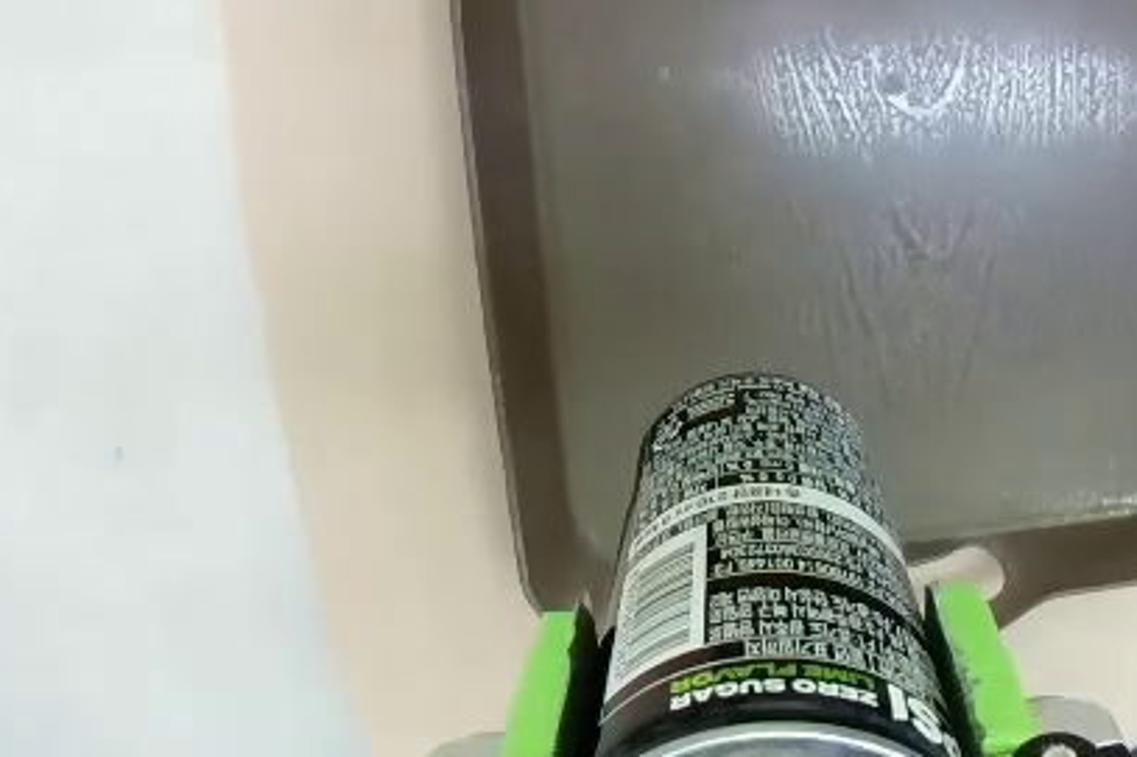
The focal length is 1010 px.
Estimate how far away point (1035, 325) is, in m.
0.367
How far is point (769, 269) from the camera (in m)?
0.355
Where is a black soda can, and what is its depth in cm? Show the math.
Location: (766, 629)
Edge pixels: (607, 659), (965, 724)
Apparent size = sqrt((965 - 607)^2 + (724 - 659)^2) = 364 px
Real size ≈ 4.5 cm
Depth = focal length * real size / apparent size = 1010 * 4.5 / 364 = 12.5 cm
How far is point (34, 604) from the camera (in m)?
0.394
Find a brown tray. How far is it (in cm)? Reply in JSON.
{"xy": [909, 168], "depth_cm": 34.5}
